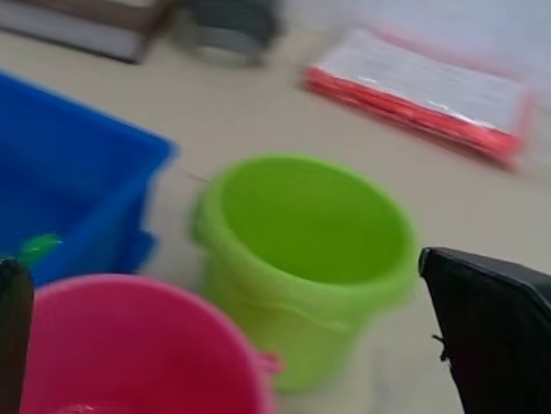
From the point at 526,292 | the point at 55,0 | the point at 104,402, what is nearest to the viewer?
the point at 526,292

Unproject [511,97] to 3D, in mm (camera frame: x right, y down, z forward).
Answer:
(234, -108, 627)

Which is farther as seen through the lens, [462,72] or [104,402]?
[462,72]

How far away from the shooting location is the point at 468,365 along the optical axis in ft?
0.291

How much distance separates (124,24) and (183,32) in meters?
0.117

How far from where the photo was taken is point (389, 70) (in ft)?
2.038

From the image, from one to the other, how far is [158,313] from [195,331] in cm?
1.7

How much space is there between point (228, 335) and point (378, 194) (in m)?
0.128

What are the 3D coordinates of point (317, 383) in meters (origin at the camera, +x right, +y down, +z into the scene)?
(0.020, 0.087, 0.286)

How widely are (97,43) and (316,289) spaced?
0.401m

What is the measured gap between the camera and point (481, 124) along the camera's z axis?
1.863 feet

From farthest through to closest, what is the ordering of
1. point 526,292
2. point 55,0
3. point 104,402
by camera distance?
point 55,0, point 104,402, point 526,292

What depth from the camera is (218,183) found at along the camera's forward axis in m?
0.278

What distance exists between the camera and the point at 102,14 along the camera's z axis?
0.544 meters

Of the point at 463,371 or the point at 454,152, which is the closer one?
the point at 463,371

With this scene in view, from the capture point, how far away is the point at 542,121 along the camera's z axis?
2.184 feet

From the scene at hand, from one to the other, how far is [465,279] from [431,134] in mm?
512

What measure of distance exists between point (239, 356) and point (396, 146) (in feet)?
1.263

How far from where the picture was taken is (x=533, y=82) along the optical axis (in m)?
0.666

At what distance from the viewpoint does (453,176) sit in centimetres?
53.6

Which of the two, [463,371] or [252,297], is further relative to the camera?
[252,297]

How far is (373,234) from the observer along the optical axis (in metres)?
0.301

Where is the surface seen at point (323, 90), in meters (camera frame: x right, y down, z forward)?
(0.045, -0.114, 0.592)
